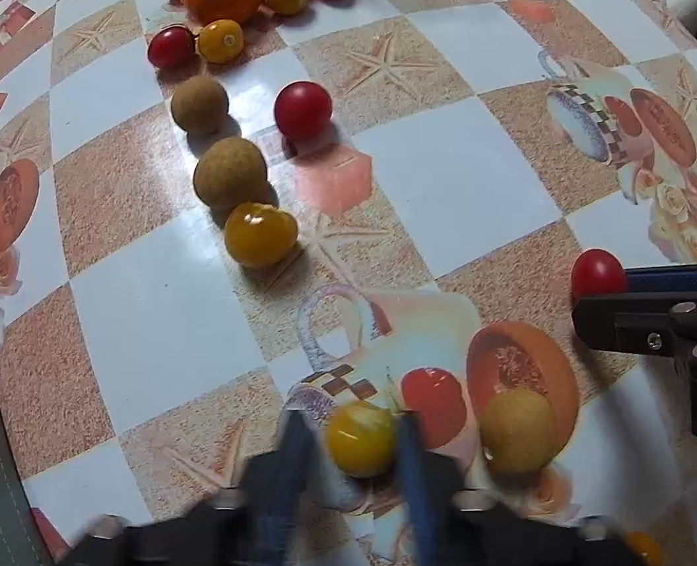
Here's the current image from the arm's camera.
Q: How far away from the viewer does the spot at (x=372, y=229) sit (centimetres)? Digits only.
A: 14.5
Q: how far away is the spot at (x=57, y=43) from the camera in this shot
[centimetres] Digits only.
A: 18.6
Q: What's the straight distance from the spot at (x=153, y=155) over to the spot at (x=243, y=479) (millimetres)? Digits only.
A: 136
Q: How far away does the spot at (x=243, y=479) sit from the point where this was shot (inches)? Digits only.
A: 3.5
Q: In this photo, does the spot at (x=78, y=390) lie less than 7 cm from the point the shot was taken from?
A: Nope
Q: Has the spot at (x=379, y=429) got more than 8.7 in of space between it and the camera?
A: Nope
